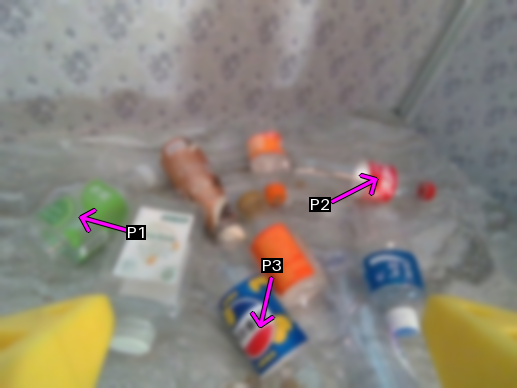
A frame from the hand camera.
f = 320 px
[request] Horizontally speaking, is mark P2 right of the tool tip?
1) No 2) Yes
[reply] 2
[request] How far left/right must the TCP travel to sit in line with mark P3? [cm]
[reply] 0.5cm to the left.
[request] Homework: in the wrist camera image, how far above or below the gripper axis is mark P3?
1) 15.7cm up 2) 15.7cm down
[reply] 2
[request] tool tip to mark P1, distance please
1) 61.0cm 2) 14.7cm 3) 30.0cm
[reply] 3
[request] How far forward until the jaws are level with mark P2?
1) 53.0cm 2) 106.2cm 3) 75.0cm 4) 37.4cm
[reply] 4
